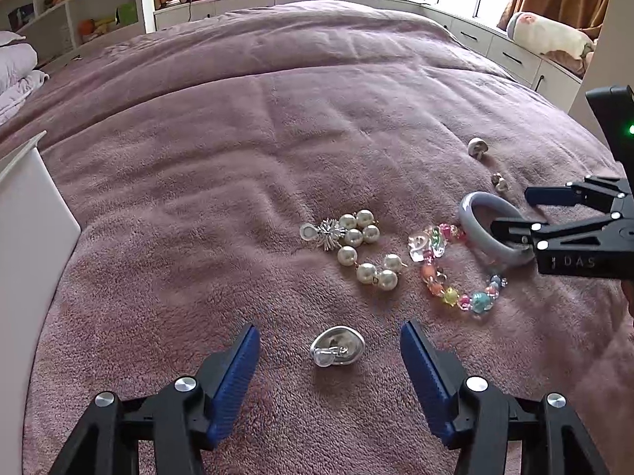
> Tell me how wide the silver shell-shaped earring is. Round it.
I'd estimate 3 cm.
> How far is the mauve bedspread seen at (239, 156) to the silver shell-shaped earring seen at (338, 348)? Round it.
The distance is about 17 cm.
